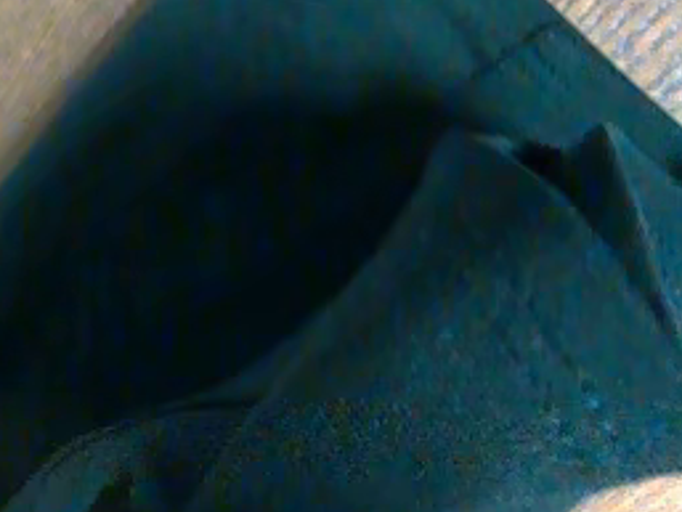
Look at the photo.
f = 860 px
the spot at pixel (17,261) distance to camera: 203 millimeters
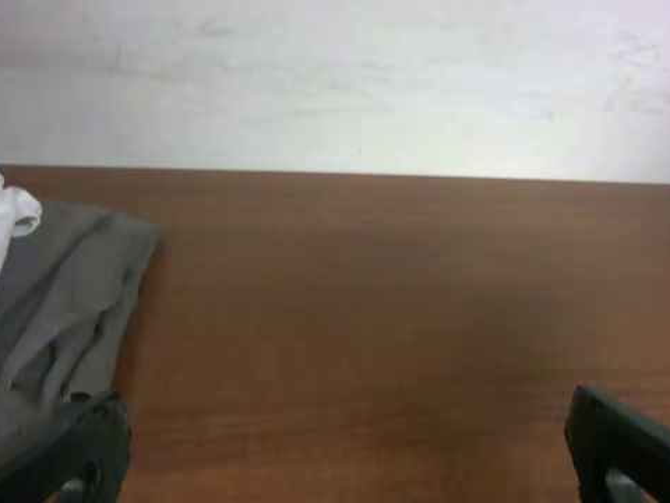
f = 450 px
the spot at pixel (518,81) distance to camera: 594 millimeters
